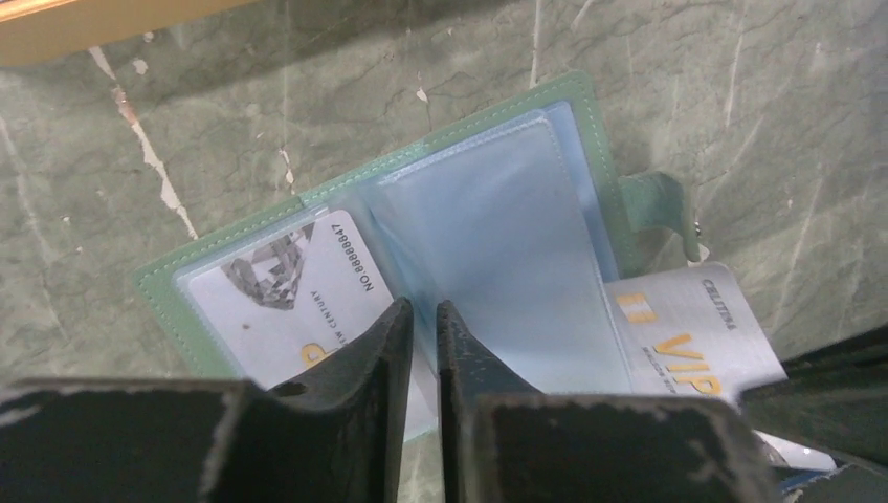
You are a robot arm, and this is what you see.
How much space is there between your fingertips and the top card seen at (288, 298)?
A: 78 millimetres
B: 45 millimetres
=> B
